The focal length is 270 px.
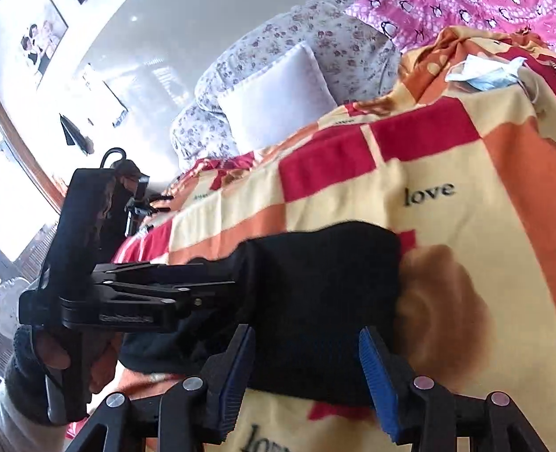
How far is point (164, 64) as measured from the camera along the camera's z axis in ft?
4.005

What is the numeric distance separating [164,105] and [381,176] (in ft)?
4.859

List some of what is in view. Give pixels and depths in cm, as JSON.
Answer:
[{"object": "pants", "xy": [325, 293], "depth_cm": 17.7}]

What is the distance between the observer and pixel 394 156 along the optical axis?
10.91 inches

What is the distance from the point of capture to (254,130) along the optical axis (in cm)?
87.0

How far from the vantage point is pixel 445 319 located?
141mm

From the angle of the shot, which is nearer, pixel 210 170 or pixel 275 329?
pixel 275 329

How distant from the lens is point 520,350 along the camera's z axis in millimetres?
94

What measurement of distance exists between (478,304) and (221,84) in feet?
3.734

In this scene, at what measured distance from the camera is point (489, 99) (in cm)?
22.2

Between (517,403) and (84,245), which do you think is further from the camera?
(84,245)

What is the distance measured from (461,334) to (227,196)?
1.178ft

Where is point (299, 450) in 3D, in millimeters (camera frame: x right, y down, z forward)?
(10, 131, 121)

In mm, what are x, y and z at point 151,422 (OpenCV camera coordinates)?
(-39, 55, 58)

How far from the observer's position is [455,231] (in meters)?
0.186

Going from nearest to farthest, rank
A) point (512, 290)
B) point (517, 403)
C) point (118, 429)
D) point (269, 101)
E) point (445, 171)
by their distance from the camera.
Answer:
point (118, 429), point (517, 403), point (512, 290), point (445, 171), point (269, 101)

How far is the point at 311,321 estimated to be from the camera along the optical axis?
0.564ft

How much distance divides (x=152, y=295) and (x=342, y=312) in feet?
0.406
